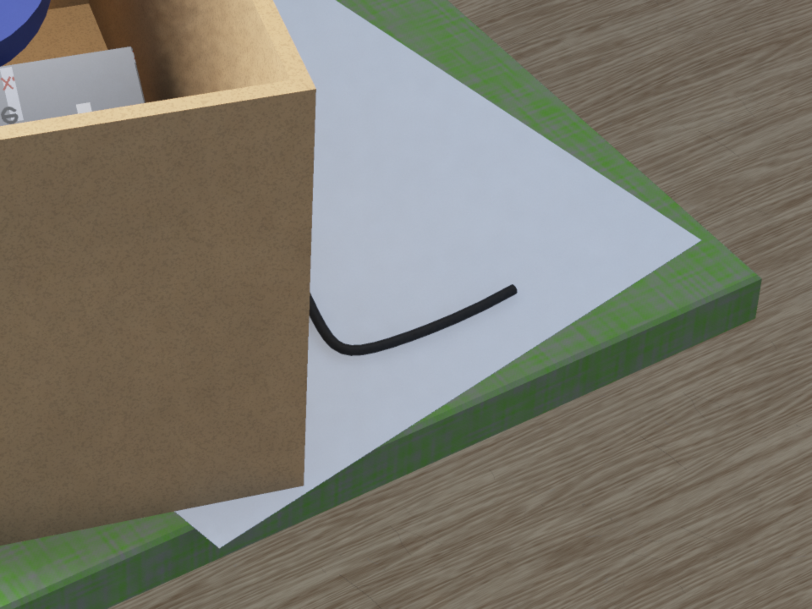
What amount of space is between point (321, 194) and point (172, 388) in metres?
0.241

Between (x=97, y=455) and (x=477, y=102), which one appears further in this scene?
(x=477, y=102)

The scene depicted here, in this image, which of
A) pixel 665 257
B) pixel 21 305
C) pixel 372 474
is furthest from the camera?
pixel 665 257

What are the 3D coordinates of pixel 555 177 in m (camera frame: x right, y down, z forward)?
(0.075, -0.064, 1.472)

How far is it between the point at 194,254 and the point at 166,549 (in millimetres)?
155

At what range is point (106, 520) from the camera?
4.188ft

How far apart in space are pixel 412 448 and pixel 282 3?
0.331 meters

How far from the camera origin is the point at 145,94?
1.453 meters

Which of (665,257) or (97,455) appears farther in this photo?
(665,257)

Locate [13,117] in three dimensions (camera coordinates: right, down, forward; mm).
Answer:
(-180, -86, 1349)

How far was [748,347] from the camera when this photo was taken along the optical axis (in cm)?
270.2

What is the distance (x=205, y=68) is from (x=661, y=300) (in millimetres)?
254

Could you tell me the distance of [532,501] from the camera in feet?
8.335

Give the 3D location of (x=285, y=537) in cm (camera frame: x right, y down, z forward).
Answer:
(-10.2, 19.7, 249.5)

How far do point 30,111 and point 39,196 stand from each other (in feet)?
0.695

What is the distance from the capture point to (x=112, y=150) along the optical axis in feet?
3.753

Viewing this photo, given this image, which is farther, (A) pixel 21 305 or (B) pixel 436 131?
(B) pixel 436 131

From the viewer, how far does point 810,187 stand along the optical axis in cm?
288.1

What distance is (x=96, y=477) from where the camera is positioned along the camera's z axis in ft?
4.125

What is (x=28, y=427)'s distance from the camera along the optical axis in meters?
1.226

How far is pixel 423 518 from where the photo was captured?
2.519m

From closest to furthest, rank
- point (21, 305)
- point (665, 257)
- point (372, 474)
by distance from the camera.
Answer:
1. point (21, 305)
2. point (372, 474)
3. point (665, 257)

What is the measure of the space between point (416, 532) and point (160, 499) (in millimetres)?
1238
